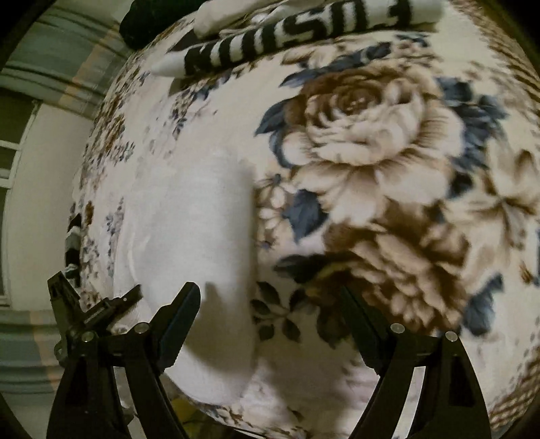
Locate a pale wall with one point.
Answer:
(40, 188)

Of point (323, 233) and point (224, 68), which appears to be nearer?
point (323, 233)

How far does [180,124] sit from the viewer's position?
31.7 centimetres

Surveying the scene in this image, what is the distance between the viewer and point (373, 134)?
17.0 cm

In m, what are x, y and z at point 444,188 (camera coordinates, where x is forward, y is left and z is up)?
(0.134, -0.158, 0.035)

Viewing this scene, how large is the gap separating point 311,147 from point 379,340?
0.186m

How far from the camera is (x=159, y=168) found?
32.8 cm

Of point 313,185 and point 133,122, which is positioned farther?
point 133,122

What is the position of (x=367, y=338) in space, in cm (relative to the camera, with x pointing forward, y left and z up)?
(7.0, -4.1, -4.6)

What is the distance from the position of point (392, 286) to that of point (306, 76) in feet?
0.838

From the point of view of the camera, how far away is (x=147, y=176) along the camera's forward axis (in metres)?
0.347

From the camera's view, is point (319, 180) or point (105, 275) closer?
point (319, 180)

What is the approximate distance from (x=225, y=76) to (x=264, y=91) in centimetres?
10.8

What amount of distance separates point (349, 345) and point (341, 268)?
75mm

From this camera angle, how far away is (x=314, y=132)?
19.9 cm

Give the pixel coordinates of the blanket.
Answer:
(371,152)

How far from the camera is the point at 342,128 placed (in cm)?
18.5

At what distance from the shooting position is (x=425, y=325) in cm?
12.7

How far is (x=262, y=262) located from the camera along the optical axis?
208mm
